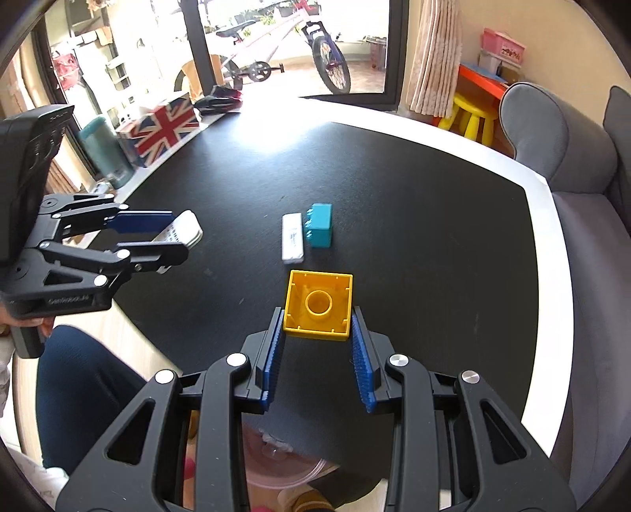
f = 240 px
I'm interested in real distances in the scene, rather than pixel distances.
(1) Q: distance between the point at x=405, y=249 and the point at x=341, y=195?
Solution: ~4 inches
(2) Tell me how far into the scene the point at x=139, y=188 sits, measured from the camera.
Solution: ~14 inches
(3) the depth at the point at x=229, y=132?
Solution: ~16 inches
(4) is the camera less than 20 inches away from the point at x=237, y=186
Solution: Yes
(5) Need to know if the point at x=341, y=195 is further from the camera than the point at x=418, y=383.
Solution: Yes
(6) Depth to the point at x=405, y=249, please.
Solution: ~10 inches
